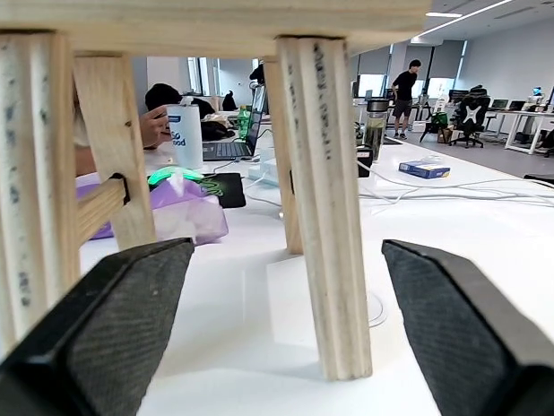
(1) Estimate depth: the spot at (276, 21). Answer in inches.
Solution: Estimated at 5 in.
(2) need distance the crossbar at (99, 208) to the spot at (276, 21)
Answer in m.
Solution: ~0.17 m
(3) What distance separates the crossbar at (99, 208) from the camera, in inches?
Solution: Depth: 8 in.
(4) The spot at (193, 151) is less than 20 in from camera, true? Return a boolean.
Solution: False
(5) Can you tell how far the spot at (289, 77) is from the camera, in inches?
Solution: Roughly 6 in from the viewpoint.
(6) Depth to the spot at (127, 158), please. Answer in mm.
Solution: About 242 mm from the camera.
